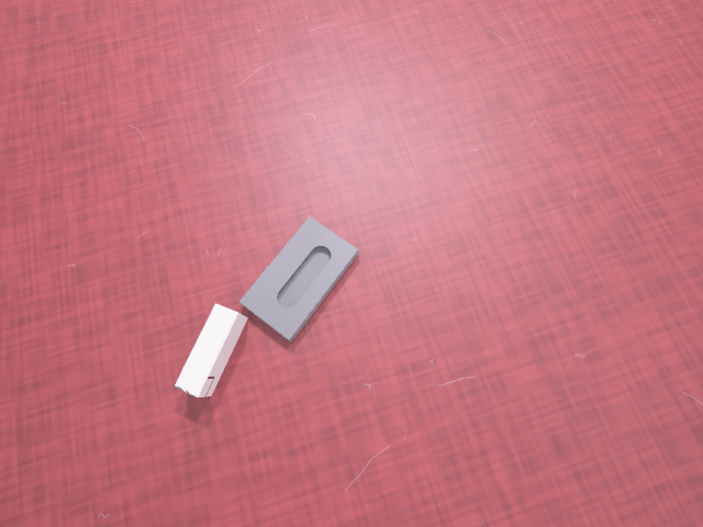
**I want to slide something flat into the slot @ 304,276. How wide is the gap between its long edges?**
roughly 1.4 centimetres

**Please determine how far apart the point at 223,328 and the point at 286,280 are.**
roughly 4.9 centimetres

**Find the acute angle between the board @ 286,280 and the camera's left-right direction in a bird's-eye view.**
roughly 54°

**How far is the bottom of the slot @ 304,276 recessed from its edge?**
roughly 0.5 centimetres

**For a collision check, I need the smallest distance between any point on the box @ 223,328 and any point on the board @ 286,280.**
roughly 0.5 centimetres

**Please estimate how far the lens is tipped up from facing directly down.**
roughly 17°

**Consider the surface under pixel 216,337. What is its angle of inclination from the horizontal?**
roughly 1°

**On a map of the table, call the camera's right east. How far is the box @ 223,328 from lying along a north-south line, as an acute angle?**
roughly 25°

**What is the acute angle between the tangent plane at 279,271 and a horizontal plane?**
roughly 0°

